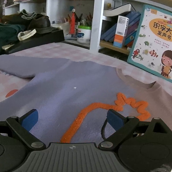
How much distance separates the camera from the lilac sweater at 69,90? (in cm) 22.6 cm
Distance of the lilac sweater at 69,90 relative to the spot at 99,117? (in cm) 8.0 cm
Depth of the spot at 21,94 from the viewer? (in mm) 193 mm
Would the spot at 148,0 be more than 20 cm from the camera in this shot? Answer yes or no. yes
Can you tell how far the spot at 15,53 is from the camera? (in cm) 40.3 cm
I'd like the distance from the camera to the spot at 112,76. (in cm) 30.7 cm
